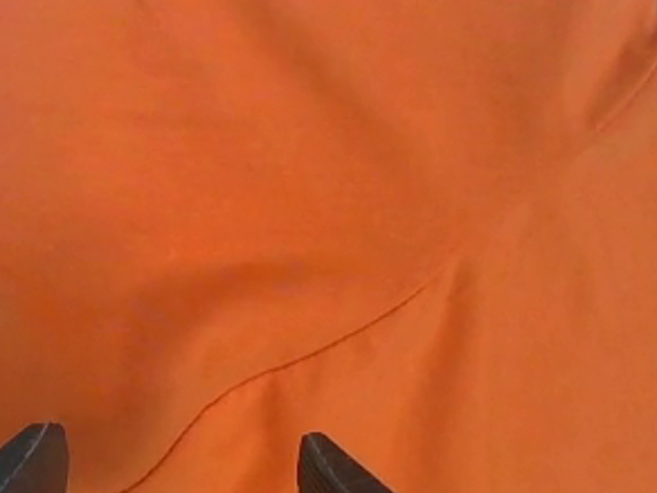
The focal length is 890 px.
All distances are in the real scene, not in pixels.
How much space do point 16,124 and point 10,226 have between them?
2.2 cm

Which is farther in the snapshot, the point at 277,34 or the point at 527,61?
the point at 527,61

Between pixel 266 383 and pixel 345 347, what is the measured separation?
0.022 meters

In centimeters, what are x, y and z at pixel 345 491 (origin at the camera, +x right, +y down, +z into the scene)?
(0.2, 3.1, 11.0)

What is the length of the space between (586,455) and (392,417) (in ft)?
0.209

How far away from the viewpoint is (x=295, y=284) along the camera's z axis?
0.708 ft

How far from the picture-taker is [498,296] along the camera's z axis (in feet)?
0.785

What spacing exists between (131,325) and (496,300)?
0.317ft

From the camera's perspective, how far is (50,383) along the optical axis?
0.195 m

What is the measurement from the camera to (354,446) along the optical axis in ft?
0.756

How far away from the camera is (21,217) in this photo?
0.187 metres

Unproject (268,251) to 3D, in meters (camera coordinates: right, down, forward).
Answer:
(-0.014, 0.001, 0.212)

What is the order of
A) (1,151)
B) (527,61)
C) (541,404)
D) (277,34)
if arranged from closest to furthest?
(1,151) → (277,34) → (527,61) → (541,404)

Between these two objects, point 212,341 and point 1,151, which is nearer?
point 1,151

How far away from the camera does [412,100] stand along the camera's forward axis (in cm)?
21.9

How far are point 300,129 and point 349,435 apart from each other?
0.079m

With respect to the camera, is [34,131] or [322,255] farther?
[322,255]

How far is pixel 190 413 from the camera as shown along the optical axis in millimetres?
209

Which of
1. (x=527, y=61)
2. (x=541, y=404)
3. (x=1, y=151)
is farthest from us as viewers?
(x=541, y=404)

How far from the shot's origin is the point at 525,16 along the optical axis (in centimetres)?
22.7

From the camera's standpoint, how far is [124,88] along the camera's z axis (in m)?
0.192

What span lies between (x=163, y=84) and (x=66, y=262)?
0.045 m

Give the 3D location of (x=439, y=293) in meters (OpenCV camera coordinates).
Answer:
(0.028, 0.012, 0.232)
